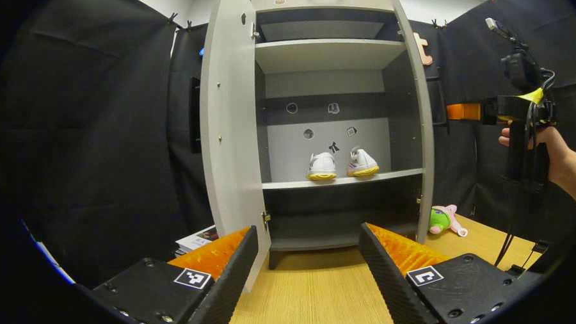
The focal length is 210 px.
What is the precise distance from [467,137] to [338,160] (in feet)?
2.725

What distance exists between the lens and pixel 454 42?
740 millimetres

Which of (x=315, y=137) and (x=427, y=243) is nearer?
(x=427, y=243)

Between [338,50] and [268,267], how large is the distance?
0.827 meters

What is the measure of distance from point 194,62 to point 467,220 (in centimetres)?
164.9

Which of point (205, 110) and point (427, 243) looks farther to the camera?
point (427, 243)

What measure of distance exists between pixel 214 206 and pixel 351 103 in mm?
677

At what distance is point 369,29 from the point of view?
591 mm

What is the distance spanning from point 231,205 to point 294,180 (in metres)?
0.508

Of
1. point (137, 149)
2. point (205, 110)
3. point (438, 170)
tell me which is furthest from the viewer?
point (438, 170)

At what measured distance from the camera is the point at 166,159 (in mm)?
907

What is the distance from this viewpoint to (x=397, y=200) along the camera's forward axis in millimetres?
668

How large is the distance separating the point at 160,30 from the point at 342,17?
3.236 ft

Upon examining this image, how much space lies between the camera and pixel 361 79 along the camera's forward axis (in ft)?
2.381

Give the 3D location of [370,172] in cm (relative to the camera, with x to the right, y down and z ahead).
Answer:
(20.8, 3.4, 48.6)

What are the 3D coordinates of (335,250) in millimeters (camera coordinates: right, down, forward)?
(155, 362, 652)

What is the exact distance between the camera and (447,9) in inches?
30.32

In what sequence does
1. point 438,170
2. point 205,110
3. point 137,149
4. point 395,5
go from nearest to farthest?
point 205,110, point 395,5, point 137,149, point 438,170

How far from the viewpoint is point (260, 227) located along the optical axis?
482mm

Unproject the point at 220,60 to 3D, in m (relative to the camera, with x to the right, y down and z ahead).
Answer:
(-0.125, -0.197, 0.305)

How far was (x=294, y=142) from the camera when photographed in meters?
0.806

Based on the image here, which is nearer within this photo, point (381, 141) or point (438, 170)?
point (381, 141)

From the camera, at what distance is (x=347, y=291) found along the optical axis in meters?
0.424
